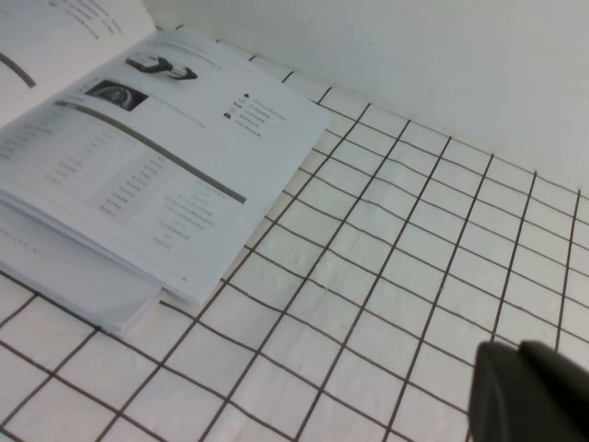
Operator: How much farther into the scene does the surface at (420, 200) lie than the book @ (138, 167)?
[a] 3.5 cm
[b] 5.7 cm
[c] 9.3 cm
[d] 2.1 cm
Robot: [c]
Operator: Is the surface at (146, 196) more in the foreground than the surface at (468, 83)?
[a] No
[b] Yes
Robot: [b]
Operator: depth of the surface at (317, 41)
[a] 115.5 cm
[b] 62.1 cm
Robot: [b]
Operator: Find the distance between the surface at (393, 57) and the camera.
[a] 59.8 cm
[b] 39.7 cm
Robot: [a]
